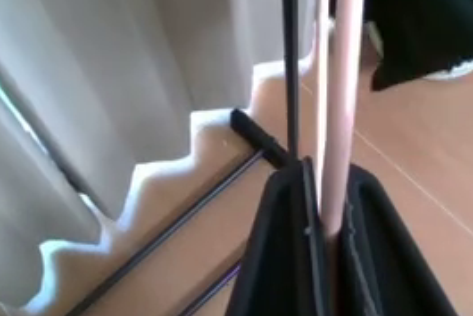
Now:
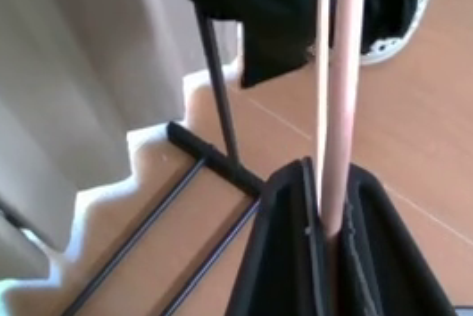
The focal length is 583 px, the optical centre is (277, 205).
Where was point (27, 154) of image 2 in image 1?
[97, 122]
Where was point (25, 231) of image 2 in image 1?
[83, 195]
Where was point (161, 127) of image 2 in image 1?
[225, 112]
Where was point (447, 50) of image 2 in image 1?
out of view
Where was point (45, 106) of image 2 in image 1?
[121, 78]
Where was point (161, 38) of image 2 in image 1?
[241, 26]
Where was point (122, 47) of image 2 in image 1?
[202, 30]
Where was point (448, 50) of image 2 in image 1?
out of view
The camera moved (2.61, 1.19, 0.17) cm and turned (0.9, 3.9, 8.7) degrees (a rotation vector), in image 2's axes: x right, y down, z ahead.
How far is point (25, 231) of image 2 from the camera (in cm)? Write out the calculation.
In image 1: (83, 195)
Lens distortion: small
Without the rotation = (83, 195) rotated by (-0.9, -3.9, -8.7) degrees = (39, 237)
Parallax in x = 39 - 25 = 14 px
Pixels from centre = 39 - 277 = -238 px
Depth = (focal length × move right - pixels from centre × move ahead) / parallax = (583 × 2.61 - (-238) × 0.17) / 14 = (1521.63 - (-40.46)) / 14 = 1562.09 / 14 = 111.6 cm
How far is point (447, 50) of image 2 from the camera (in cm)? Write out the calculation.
In image 1: out of view, so can't triangulate
Estimated depth ≈ 138.9 cm
